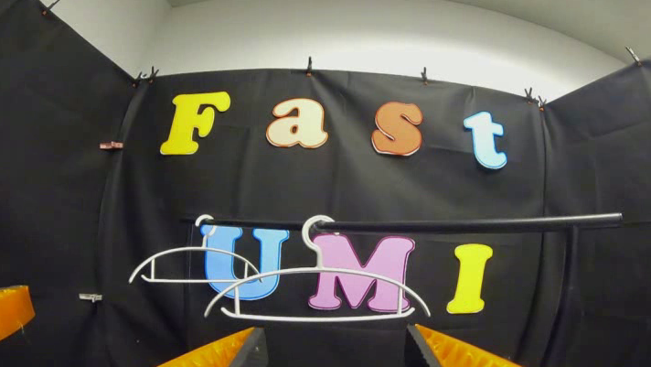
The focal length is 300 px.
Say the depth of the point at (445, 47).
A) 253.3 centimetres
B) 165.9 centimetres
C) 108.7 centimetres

B

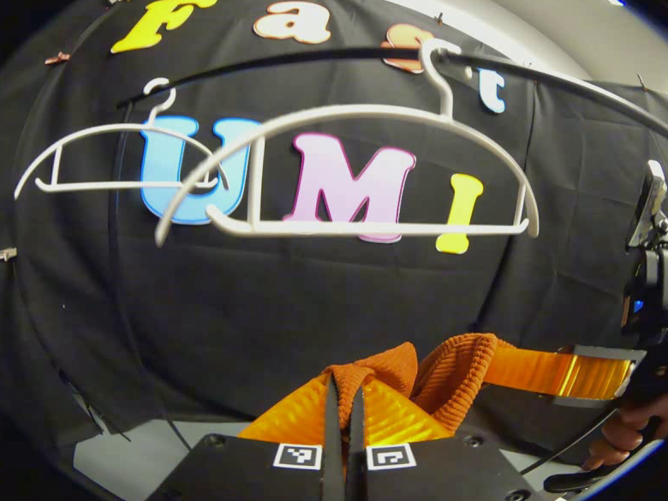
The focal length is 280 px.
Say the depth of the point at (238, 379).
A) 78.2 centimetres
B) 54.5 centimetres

A

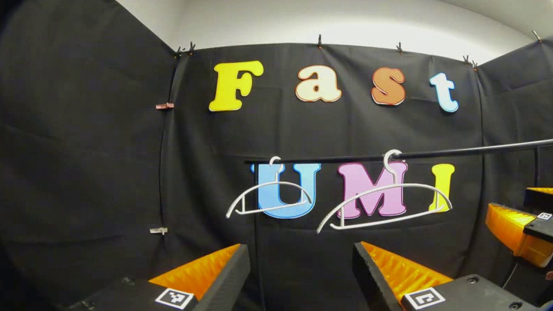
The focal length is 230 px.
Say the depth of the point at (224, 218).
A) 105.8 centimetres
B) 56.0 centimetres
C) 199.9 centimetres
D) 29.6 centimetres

A

